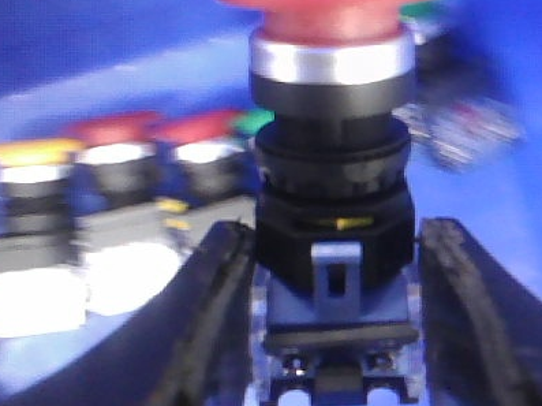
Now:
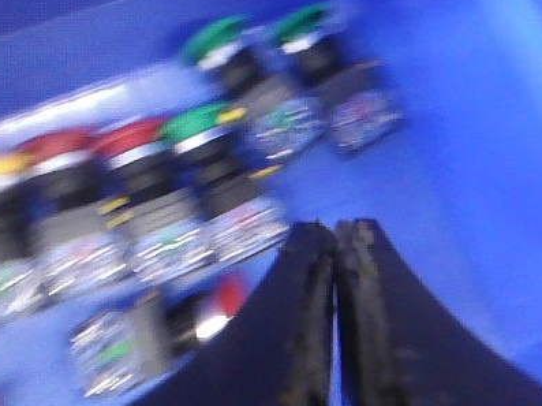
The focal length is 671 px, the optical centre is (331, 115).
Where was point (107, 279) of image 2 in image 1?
hidden
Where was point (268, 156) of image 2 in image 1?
hidden
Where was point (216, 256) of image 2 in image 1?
hidden
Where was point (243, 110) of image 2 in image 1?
hidden
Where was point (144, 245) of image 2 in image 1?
hidden
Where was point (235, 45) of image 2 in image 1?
hidden
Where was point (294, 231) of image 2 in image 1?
on the gripper
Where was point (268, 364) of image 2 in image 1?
on the gripper
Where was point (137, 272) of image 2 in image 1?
hidden
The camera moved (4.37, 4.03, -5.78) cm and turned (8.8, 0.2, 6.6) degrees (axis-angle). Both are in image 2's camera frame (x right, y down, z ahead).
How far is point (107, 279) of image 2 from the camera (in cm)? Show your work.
Same point in image 1: hidden, so can't triangulate
Depth by eye ≈ 29.2 cm
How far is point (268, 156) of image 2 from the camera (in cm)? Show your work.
Same point in image 1: hidden, so can't triangulate
Depth by eye ≈ 31.2 cm
